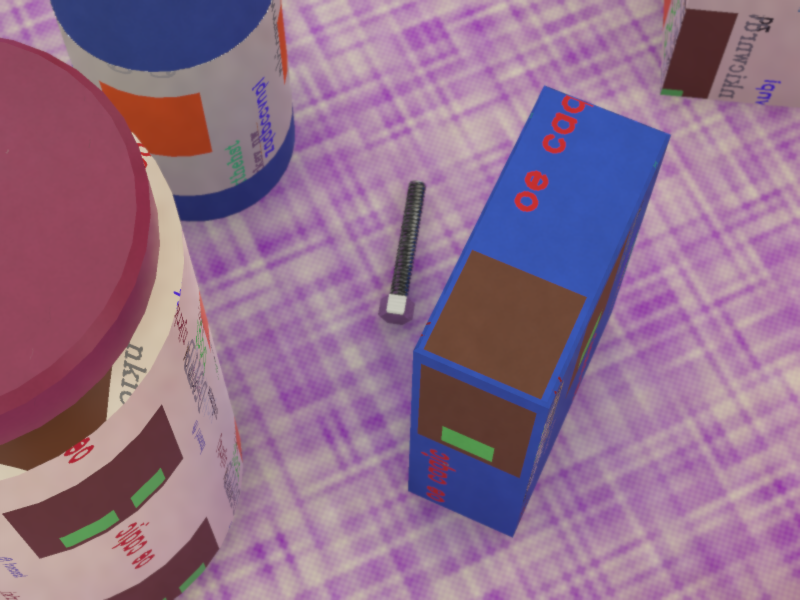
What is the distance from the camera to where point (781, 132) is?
0.42 metres

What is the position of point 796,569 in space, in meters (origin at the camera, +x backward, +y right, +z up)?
(-0.367, 0.096, -0.065)

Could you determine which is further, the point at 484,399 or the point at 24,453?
the point at 484,399

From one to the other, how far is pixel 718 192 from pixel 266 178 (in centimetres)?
12.2

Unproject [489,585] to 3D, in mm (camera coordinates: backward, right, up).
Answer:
(-365, 22, -69)

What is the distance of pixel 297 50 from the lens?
427 mm

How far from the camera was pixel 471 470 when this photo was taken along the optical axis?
1.107 ft

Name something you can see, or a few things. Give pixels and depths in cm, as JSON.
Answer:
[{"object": "box", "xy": [527, 307], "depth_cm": 29.3}]

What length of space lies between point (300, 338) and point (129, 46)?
3.77 inches

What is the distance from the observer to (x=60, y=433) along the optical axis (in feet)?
0.82

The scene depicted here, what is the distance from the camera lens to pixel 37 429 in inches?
9.73

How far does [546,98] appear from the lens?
0.31 metres

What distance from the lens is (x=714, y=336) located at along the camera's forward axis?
1.285 ft

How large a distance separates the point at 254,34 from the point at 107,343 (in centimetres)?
12.2

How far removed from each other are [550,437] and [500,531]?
0.04 metres

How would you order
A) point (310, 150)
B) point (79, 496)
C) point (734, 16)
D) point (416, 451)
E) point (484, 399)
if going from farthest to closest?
point (310, 150)
point (734, 16)
point (416, 451)
point (484, 399)
point (79, 496)

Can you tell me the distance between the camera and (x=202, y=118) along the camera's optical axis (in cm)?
35.8

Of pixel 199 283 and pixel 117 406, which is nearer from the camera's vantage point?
pixel 117 406
